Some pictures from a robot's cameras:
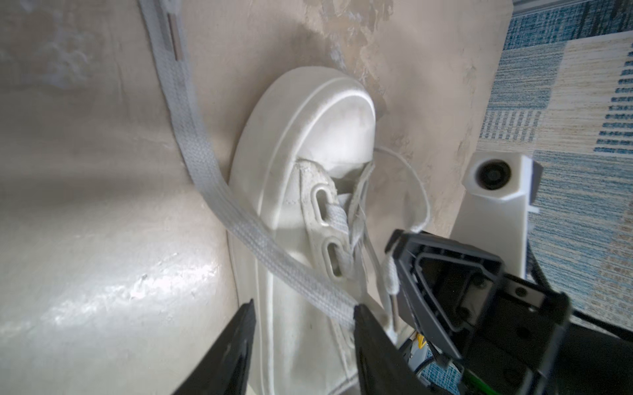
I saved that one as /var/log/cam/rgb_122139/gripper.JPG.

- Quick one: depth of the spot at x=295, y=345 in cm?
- 13.3 centimeters
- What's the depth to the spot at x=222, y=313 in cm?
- 16.1 centimeters
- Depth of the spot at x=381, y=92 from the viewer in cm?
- 22.8 centimeters
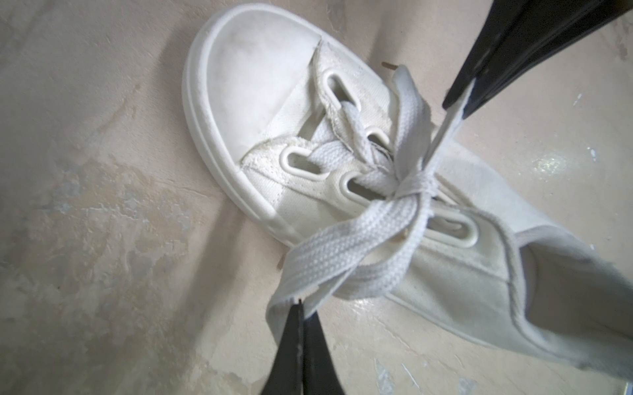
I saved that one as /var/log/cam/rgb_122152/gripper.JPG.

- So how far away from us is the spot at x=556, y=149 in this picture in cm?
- 19.4 centimeters
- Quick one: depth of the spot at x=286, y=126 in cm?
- 10.0 centimeters
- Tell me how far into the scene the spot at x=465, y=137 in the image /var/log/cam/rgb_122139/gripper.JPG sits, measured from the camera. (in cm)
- 45.9 centimeters
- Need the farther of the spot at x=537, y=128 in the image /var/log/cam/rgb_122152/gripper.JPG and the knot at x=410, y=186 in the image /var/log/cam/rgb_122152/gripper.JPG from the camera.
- the spot at x=537, y=128 in the image /var/log/cam/rgb_122152/gripper.JPG
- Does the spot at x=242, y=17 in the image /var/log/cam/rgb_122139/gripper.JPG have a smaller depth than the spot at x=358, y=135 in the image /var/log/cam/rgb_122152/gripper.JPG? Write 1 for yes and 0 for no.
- 0
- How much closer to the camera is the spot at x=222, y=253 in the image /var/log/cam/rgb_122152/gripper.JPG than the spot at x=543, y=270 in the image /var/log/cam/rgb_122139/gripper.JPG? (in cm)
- 36.7 centimeters
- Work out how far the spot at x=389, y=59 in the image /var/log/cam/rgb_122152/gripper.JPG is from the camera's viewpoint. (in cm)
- 16.4 centimeters
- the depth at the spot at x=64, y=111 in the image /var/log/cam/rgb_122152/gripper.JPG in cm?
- 12.3 centimeters
